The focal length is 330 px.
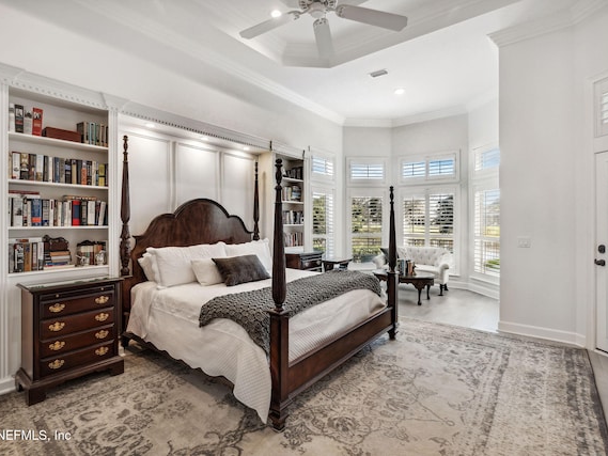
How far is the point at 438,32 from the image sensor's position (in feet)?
12.4

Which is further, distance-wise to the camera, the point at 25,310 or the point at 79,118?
the point at 79,118

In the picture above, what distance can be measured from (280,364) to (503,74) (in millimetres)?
4199

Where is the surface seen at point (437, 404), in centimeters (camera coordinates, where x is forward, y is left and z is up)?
(238, -96, -127)

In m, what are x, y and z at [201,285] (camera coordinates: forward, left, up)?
(3.25, 1.04, -0.58)

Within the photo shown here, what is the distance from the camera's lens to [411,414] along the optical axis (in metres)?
2.24

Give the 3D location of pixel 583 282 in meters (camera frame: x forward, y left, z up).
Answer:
(3.51, -2.94, -0.57)

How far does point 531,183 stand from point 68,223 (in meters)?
4.82

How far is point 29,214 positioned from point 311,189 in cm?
408

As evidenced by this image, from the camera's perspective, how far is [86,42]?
302 centimetres

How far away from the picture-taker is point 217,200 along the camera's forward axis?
4.41 metres

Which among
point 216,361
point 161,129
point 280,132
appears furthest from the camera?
point 280,132

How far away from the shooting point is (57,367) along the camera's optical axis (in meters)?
2.41

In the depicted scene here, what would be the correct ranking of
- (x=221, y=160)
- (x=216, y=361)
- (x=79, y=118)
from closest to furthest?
(x=216, y=361), (x=79, y=118), (x=221, y=160)

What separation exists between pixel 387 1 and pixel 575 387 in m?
3.94

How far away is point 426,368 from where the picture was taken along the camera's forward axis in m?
2.94

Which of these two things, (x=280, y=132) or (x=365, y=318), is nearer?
(x=365, y=318)

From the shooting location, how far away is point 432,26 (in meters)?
3.71

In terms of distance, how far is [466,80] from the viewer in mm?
5162

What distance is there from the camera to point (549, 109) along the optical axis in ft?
12.2

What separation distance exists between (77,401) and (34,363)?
0.41 metres

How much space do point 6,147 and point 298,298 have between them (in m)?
2.55

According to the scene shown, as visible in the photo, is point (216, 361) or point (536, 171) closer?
point (216, 361)
